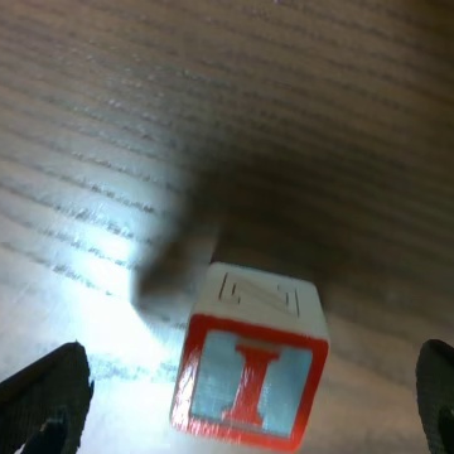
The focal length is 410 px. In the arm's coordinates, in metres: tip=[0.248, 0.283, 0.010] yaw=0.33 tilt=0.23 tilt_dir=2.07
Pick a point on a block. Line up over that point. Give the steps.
Block: at (257, 336)
Going straight down, the gripper lands at: (246, 375)
Gap right in the image ≈ 0.003 m
Gap up in the image ≈ 0.014 m
Image right, in the arm's axes = (cos(yaw), sin(yaw)) = (cos(0.33), sin(0.33)) = (0.946, 0.324)
Image up, in the arm's axes = (-sin(yaw), cos(yaw)) = (-0.324, 0.946)
Move = gap right × image right + gap up × image up = 0.003 × (0.946, 0.324) + 0.014 × (-0.324, 0.946) = (-0.002, 0.014) m
New position = tip + move = (0.248, 0.283) + (-0.002, 0.014) = (0.246, 0.297) m
Length of the move = √((-0.002)² + 0.014²) = 0.014 m
Lined up before moving (within 0.02 m)? 0.014 < 0.02, so yes
